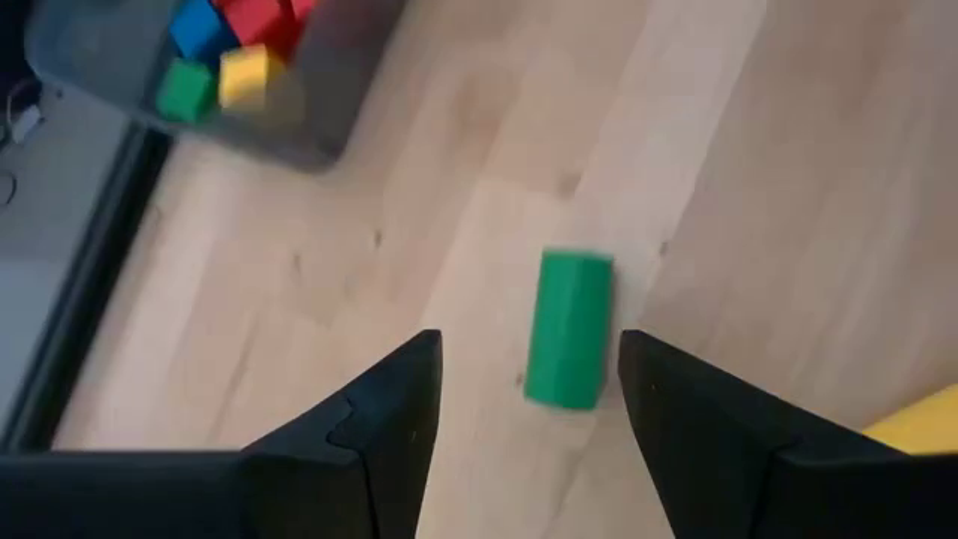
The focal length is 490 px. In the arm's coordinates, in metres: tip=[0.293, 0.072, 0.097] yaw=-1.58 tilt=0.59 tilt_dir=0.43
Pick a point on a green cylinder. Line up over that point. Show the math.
Green cylinder: pixel (574, 300)
Spot straight below the gripper: (566, 360)
Error right in the image ≈ 0.004 m
Error up in the image ≈ 0.023 m
Image right, in the arm's axes = (cos(yaw), sin(yaw)) = (cos(-1.58), sin(-1.58)) = (-0.009, -1.000)
Image up, in the arm's axes = (-sin(yaw), cos(yaw)) = (1.000, -0.009)
Move = error right * image right + error up * image up = 0.004 * (-0.009, -1.000) + 0.023 * (1.000, -0.009) = (0.023, -0.004) m
Goal = tip + move = (0.293, 0.072) + (0.023, -0.004) = (0.316, 0.068) m
Distance to move = sqrt(0.023^2 + (-0.004)^2) = 0.023 m
Lined up already (within 0.02 m)? 0.023 >= 0.02, so no
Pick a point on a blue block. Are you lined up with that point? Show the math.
Blue block: pixel (201, 32)
Spot straight below the gripper: (566, 360)
Error right in the image ≈ -0.192 m
Error up in the image ≈ 0.178 m
Image right, in the arm's axes = (cos(yaw), sin(yaw)) = (cos(-1.58), sin(-1.58)) = (-0.009, -1.000)
Image up, in the arm's axes = (-sin(yaw), cos(yaw)) = (1.000, -0.009)
Move = error right * image right + error up * image up = -0.192 * (-0.009, -1.000) + 0.178 * (1.000, -0.009) = (0.180, 0.190) m
Goal = tip + move = (0.293, 0.072) + (0.180, 0.190) = (0.473, 0.262) m
Distance to move = sqrt(0.180^2 + 0.190^2) = 0.262 m
Lined up (within 0.02 m)? 0.262 >= 0.02, so no
